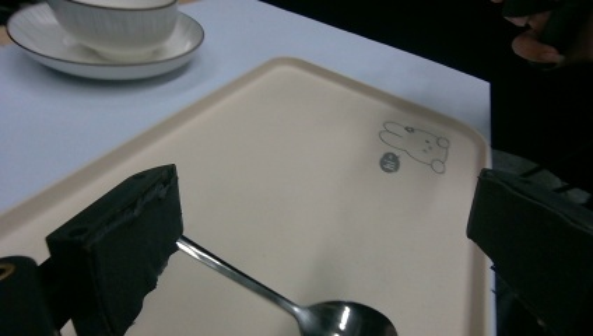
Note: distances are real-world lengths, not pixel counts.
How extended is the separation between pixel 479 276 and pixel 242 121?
0.228 m

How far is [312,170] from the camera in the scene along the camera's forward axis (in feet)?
0.845

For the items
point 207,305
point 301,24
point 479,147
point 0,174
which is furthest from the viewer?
point 301,24

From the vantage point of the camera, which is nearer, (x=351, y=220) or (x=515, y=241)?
(x=515, y=241)

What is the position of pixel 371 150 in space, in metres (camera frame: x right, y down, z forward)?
(0.072, -0.017, 0.292)

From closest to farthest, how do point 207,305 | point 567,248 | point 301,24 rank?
point 567,248, point 207,305, point 301,24

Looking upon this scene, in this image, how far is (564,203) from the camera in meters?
0.067

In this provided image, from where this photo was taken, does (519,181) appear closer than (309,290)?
Yes

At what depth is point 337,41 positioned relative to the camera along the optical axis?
50.2cm

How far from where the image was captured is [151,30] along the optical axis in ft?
0.949

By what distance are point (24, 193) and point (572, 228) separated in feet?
0.875

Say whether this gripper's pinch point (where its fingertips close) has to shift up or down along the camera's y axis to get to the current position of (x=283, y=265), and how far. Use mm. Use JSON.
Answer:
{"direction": "down", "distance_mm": 52}

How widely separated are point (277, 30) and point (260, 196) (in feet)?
1.196

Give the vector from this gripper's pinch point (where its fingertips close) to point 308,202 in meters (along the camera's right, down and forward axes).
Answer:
(-0.001, 0.018, 0.117)

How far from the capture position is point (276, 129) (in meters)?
0.290

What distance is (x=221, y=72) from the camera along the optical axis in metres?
0.359

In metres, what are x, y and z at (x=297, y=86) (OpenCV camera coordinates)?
(0.001, -0.098, 0.361)

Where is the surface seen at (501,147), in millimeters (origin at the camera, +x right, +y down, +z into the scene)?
(855, -86, 1259)

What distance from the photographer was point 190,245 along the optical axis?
186 millimetres

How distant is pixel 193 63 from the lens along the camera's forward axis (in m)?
0.362

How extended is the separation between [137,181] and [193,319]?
11.1 cm

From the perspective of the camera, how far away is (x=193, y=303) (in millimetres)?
162

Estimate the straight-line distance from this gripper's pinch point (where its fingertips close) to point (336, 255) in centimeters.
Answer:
10.2

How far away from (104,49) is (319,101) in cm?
22.0

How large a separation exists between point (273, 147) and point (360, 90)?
162 mm

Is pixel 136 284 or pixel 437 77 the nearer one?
pixel 136 284

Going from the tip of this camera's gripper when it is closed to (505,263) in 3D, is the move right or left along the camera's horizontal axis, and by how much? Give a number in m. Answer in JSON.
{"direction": "right", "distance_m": 0.043}
